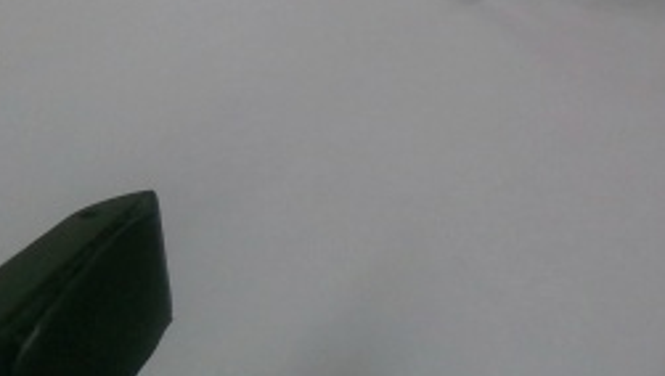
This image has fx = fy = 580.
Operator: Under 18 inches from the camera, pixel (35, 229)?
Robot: Yes.
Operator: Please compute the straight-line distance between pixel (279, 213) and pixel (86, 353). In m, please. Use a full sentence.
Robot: In the real scene, pixel (279, 213) and pixel (86, 353) are separated by 0.15 meters, point to point.
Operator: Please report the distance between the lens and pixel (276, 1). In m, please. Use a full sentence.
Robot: Pixel (276, 1) sits 0.34 meters from the camera.
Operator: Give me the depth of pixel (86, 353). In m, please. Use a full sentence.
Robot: The distance from the camera to pixel (86, 353) is 0.07 meters.
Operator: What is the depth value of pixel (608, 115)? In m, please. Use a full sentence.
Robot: From the viewpoint of this photo, pixel (608, 115) is 0.30 meters away.
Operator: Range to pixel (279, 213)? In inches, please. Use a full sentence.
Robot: Pixel (279, 213) is at a depth of 9 inches.
